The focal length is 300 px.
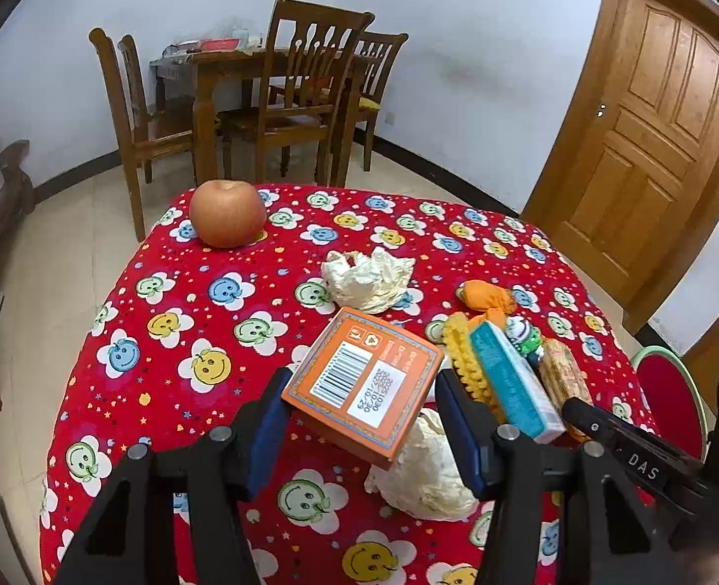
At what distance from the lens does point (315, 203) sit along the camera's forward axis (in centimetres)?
35.7

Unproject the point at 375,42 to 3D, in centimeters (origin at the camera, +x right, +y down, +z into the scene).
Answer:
(8.3, -148.3, 135.6)

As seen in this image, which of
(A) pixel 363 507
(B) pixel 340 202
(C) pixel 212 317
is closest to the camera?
(A) pixel 363 507

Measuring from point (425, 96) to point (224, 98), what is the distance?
4.691 ft

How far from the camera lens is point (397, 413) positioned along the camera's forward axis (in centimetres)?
9.0

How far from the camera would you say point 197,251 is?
26.4cm

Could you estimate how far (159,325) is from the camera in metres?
0.20

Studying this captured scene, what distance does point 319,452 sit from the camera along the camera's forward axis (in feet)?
0.53

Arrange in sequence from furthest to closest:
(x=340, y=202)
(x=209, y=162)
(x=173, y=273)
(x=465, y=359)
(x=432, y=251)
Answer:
(x=209, y=162) → (x=340, y=202) → (x=432, y=251) → (x=173, y=273) → (x=465, y=359)

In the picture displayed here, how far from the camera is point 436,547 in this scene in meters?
0.12

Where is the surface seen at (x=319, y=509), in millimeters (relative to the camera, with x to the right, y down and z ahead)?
(-23, 119, 135)

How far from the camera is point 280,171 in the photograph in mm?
1614

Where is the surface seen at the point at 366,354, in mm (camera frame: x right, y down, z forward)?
(2, 22, 104)

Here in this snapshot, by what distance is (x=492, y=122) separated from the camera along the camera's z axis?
4.652ft

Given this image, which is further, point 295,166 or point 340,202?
point 295,166

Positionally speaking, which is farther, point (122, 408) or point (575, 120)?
point (575, 120)

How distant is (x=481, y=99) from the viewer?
4.570 ft

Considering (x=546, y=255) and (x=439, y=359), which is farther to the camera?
(x=546, y=255)

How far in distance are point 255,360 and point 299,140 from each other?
112.8 centimetres

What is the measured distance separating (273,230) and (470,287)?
20.4 centimetres

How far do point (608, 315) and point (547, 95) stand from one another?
1.23m

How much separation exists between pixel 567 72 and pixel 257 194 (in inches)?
65.62

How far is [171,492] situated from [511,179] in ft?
6.08
